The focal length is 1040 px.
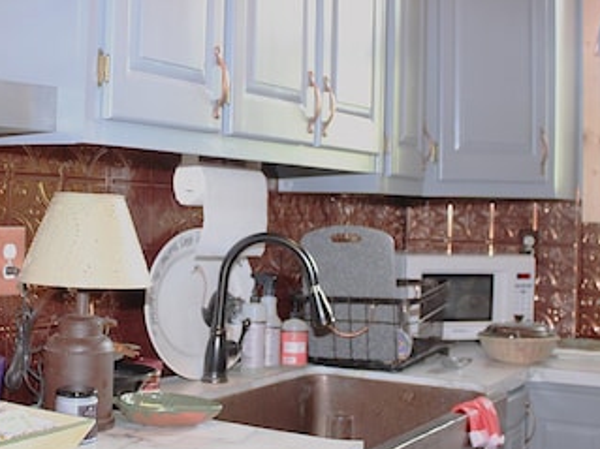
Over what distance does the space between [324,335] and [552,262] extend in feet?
3.68

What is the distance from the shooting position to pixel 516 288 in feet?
11.0

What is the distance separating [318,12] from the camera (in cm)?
249

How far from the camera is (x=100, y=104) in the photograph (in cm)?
180

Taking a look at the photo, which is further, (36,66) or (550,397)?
(550,397)

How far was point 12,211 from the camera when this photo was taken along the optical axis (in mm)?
2026

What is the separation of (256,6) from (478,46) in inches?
47.8

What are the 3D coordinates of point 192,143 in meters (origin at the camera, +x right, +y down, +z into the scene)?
(-0.21, -0.16, 2.06)

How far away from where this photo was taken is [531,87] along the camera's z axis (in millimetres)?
3328

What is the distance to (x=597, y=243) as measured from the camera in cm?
355

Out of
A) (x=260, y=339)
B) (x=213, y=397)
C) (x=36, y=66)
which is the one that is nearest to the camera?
(x=36, y=66)

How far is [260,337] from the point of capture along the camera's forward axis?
8.87 feet

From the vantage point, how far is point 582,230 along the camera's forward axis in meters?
3.58

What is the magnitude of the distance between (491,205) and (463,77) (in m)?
0.62

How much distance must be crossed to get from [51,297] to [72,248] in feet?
0.95

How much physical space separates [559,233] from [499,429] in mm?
1265

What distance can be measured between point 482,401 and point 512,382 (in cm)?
40

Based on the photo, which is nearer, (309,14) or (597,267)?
(309,14)

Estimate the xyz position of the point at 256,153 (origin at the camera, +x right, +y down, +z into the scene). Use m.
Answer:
(-0.10, -0.16, 2.28)

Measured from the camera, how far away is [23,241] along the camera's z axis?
204cm

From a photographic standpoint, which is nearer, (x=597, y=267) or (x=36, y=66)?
(x=36, y=66)

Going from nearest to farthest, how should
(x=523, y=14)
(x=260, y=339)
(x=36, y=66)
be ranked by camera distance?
(x=36, y=66)
(x=260, y=339)
(x=523, y=14)

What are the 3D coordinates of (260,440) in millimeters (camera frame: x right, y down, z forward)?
(-72, 390, 1886)
